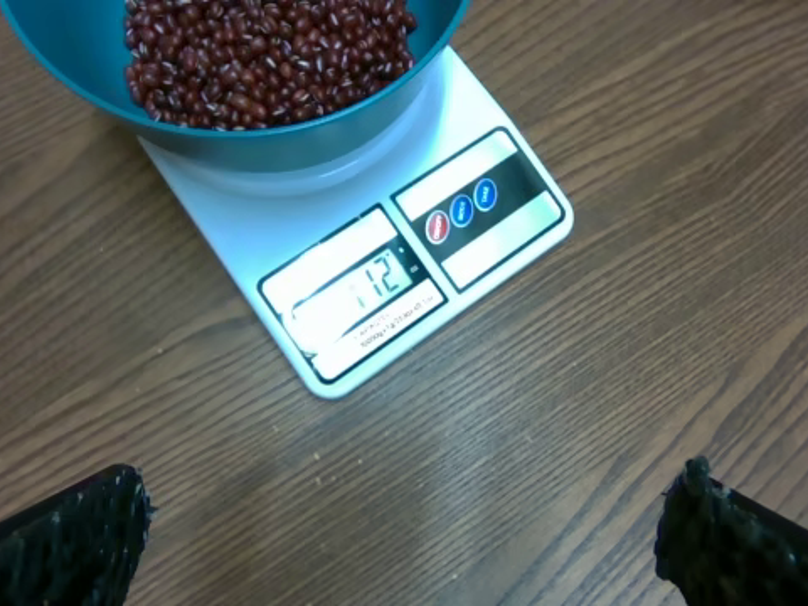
Input: What's the spacing between the jaw tips and the scale located at x=369, y=241 in mm?
Output: 168mm.
Input: From fingertips to the bowl located at x=69, y=31, what's the distance in mm?
Output: 216mm.
